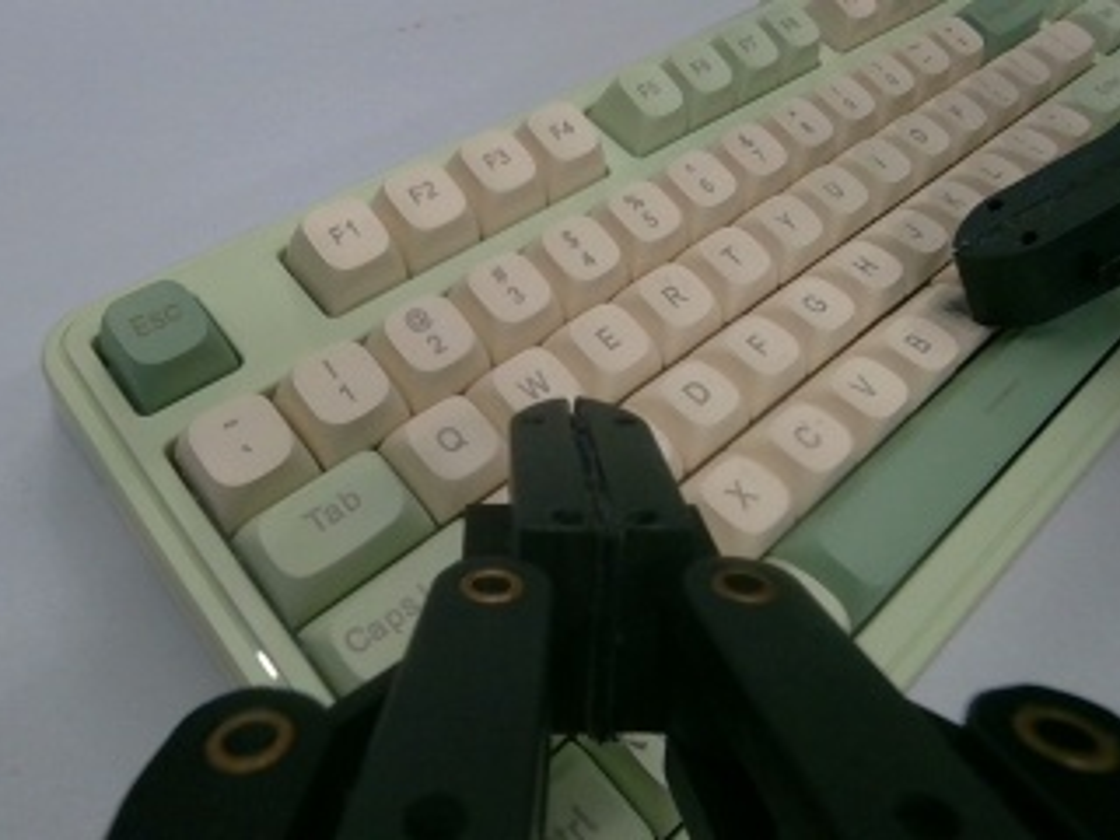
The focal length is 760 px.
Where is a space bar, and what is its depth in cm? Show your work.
Location: (869, 533)
Edges: (933, 399), (1002, 468)
Apparent size = sqrt((1002 - 933)**2 + (468 - 399)**2) = 98 px
Actual size ~ 1.7 cm
Distance from the camera = focal length * actual size / apparent size = 760 * 1.7 / 98 = 13.2 cm
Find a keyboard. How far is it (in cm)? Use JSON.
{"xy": [663, 253], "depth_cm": 16.0}
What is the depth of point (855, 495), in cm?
13.4
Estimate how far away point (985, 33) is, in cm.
22.0
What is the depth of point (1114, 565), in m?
0.162
